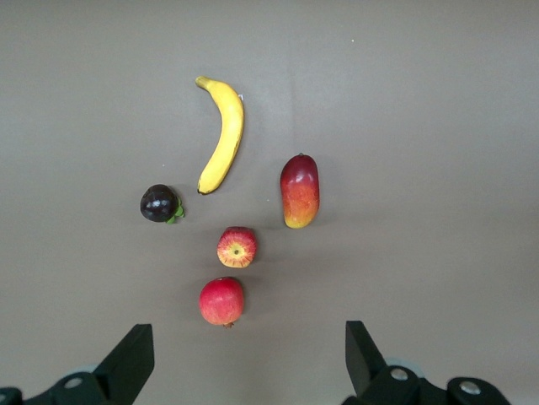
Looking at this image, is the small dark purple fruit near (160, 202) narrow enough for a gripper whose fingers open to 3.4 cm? No.
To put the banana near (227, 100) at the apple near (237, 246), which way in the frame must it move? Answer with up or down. Down.
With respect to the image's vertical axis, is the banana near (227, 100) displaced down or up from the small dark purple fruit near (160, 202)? Up.
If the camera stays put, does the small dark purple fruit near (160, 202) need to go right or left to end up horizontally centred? Right.
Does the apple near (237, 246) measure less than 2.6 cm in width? No.
